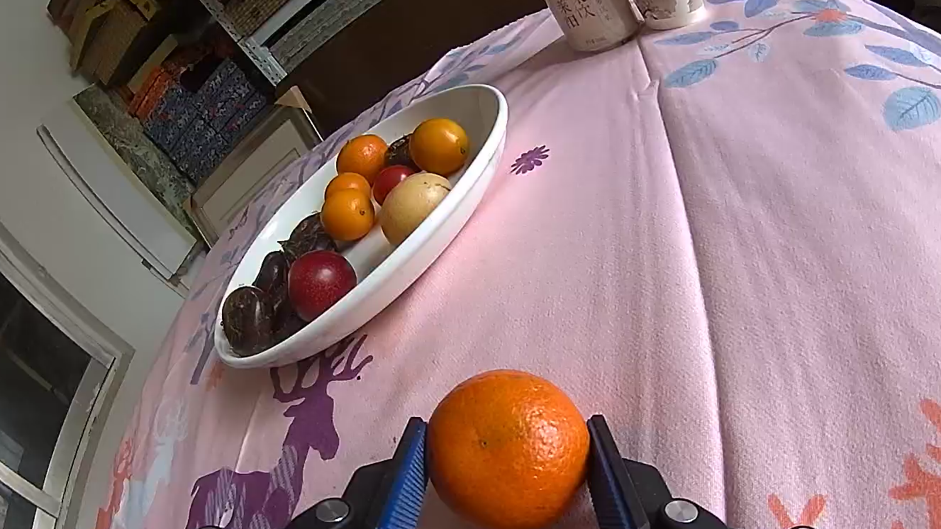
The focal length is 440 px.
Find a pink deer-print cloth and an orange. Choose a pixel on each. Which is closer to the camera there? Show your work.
Pink deer-print cloth: at (779, 233), depth ~ 12.8 cm
Orange: at (507, 438), depth ~ 9.9 cm
Comparison: 9.9 < 12.8
Closer to the camera: orange
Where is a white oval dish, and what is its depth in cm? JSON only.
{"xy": [385, 272], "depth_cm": 17.9}
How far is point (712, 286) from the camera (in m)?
0.134
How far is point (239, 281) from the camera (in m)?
0.309
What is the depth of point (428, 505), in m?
0.141
